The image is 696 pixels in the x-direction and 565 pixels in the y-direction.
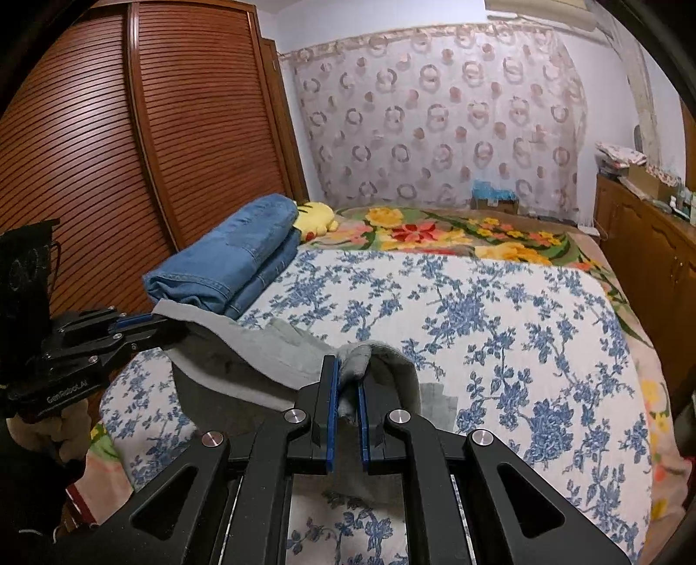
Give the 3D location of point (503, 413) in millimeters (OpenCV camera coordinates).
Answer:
(142, 103, 198)

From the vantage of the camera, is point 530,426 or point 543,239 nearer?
point 530,426

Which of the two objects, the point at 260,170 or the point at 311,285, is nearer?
the point at 311,285

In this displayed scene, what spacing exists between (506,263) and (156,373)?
0.579m

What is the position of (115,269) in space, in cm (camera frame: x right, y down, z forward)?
(-66.7, -8.5, 57.5)

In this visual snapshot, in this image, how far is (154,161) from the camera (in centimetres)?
60.2

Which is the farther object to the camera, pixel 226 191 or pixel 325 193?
pixel 325 193

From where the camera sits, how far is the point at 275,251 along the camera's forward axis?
47.9 cm

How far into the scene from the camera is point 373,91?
60.80 inches

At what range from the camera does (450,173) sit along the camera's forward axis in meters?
1.714

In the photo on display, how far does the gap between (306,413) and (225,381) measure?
8.2 cm

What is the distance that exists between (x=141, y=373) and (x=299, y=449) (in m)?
0.420

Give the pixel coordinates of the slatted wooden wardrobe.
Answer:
(131, 144)

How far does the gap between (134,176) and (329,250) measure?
675mm

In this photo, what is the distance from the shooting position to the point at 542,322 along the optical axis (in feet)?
0.893

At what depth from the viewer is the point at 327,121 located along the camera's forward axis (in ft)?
5.932

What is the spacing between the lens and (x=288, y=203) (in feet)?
1.618

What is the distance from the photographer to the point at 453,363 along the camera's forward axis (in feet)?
0.855
